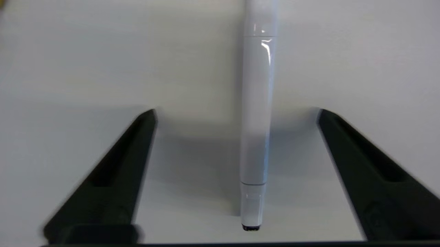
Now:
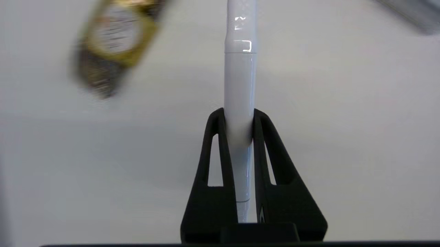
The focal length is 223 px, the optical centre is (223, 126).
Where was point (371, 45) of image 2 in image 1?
out of view
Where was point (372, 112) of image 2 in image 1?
[372, 106]
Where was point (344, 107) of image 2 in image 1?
[332, 97]
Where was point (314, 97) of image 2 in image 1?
[287, 80]
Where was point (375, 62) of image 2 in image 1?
[387, 26]
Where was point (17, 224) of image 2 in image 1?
out of view
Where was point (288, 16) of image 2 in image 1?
out of view
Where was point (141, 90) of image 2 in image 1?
[15, 55]
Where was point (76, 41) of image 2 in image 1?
out of view
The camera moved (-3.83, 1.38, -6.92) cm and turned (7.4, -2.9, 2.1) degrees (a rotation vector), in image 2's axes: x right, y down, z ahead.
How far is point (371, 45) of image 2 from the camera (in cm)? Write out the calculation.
In image 1: out of view, so can't triangulate
Estimated depth ≈ 18.5 cm
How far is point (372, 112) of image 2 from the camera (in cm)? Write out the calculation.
In image 1: (372, 106)
Lens distortion: small
Corrected for the turn = (372, 106) rotated by (-7.4, 2.9, -2.1) degrees = (388, 129)
Parallax in y = 129 - 112 = 17 px
Pixels from centre = 129 - 126 = 3 px
Depth = (focal length × move down - pixels from centre × move ahead) / parallax = (223 × 1.38 - 3 × (-6.92)) / 17 = (307.74 - (-20.76)) / 17 = 328.5 / 17 = 19.3 cm
